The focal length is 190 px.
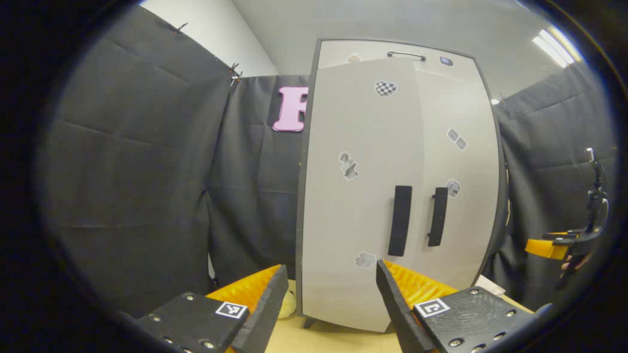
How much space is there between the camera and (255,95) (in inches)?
40.25

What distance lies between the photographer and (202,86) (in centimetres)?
87.3

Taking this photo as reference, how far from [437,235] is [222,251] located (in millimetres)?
1016

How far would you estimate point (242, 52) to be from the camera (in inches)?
51.76

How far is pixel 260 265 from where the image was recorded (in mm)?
848

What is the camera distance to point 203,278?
798mm

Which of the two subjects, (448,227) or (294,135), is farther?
(294,135)

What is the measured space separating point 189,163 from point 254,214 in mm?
461

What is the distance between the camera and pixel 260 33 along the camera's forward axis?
1.43m

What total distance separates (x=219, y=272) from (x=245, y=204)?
501mm

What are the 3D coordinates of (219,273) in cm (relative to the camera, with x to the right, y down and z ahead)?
(-54.3, 62.9, 85.6)

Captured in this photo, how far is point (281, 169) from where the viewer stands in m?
0.91

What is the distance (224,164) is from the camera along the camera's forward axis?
96.1 cm

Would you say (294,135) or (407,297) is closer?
(407,297)

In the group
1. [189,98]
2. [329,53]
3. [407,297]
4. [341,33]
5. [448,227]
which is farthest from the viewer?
[341,33]

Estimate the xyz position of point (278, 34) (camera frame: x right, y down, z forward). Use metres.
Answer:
(-0.410, -1.689, 1.466)

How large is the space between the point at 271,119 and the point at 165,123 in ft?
1.90

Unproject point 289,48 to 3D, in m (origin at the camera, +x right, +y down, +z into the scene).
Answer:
(-0.311, -1.651, 1.699)

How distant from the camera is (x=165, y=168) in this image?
0.71 meters

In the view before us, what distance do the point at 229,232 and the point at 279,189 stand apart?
38.2 cm

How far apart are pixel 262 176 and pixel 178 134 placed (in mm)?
520

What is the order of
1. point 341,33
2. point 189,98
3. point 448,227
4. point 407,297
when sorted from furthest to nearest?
1. point 341,33
2. point 189,98
3. point 448,227
4. point 407,297

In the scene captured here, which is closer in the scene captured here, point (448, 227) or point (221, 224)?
point (448, 227)
